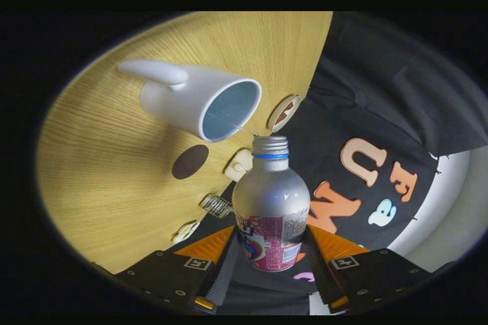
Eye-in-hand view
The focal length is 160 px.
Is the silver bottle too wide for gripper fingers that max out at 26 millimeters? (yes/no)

yes

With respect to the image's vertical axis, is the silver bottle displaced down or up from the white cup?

down

